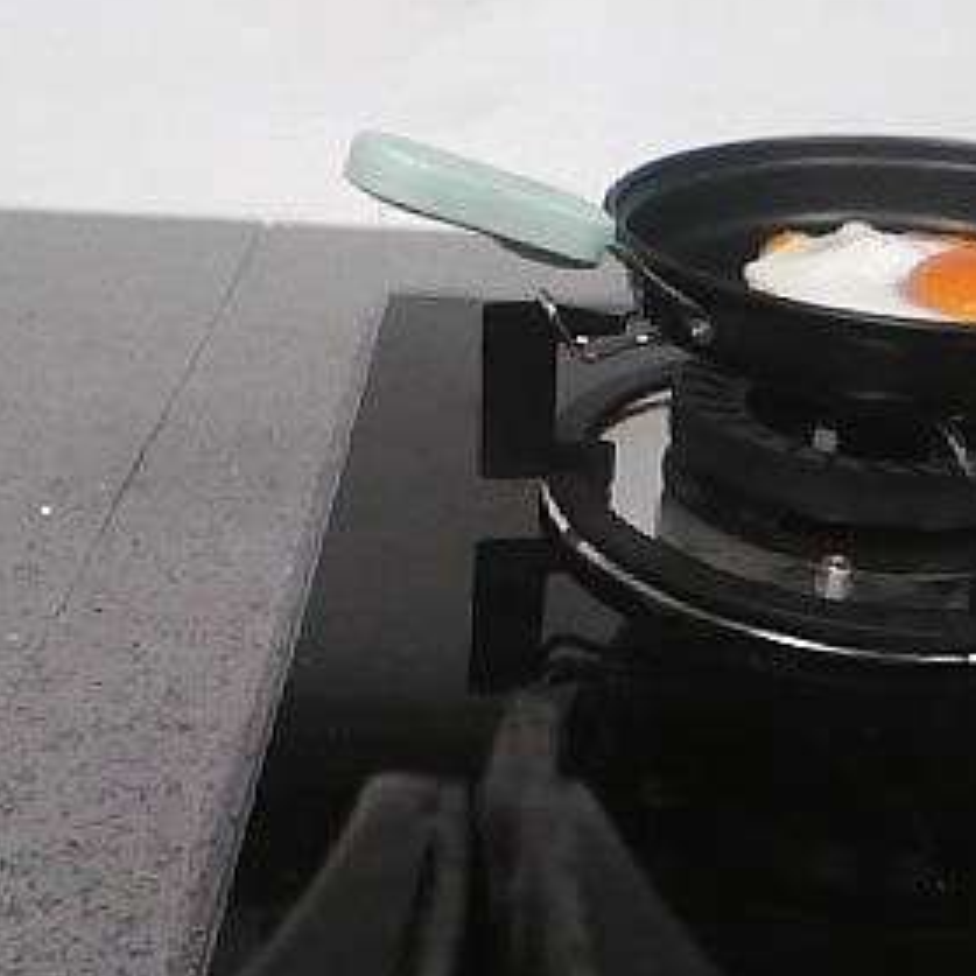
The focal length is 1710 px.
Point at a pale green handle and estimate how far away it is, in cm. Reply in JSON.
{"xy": [550, 222], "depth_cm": 37.7}
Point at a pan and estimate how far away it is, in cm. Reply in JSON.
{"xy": [683, 218], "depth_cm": 49.2}
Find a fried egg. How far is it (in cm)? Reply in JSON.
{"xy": [862, 271], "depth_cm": 44.5}
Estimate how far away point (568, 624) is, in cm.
42.3
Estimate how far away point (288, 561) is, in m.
0.455
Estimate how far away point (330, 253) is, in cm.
69.6
